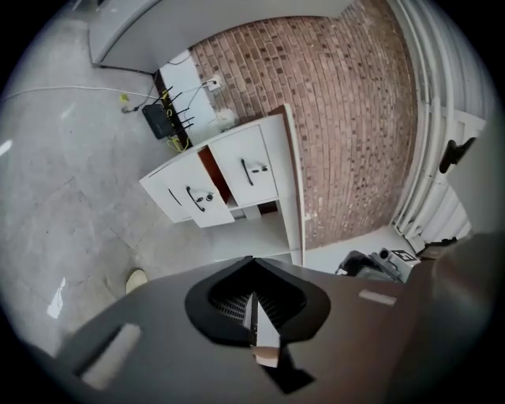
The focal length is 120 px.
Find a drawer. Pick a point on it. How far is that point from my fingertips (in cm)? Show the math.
Where the fingertips would meet: at (260, 255), depth ≈ 11.0 cm
Drawer: at (241, 155), depth ≈ 40.6 cm
Forward = object depth - fingertip depth = 40.6 - 11.0 = 29.6 cm
Right of the fingertips ≈ -4.8 cm
Down from the fingertips ≈ -21.4 cm
Total distance = sqrt(forward^2 + right^2 + down^2) = sqrt(29.6^2 + (-4.8)^2 + (-21.4)^2) = 36.8 cm
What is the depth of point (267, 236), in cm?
99.5
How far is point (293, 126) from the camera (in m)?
0.292
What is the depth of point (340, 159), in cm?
93.1
